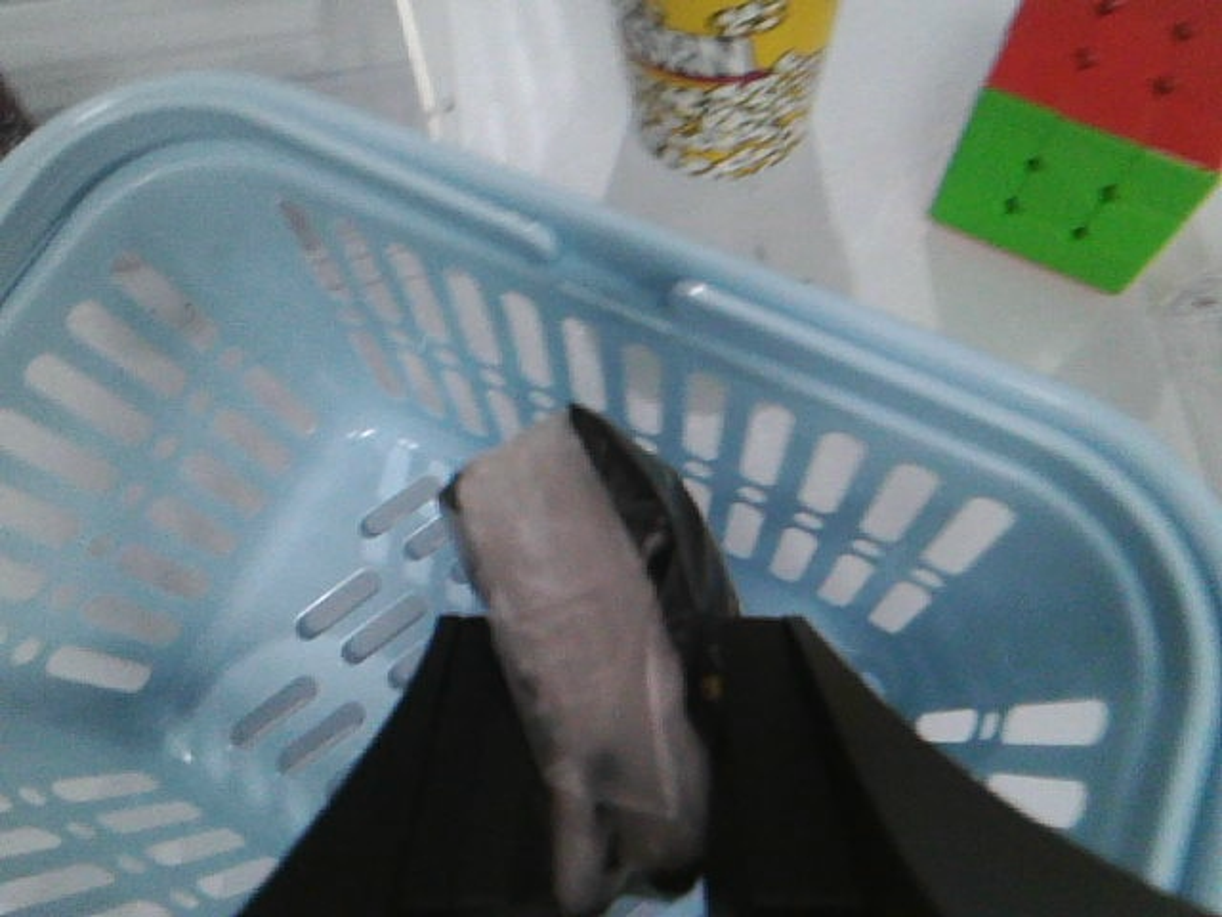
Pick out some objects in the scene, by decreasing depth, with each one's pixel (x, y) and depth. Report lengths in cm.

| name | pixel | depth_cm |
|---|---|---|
| yellow can | [722, 88] | 38.2 |
| green block | [1095, 207] | 37.3 |
| red block | [1142, 71] | 34.7 |
| light blue plastic basket | [251, 333] | 32.1 |

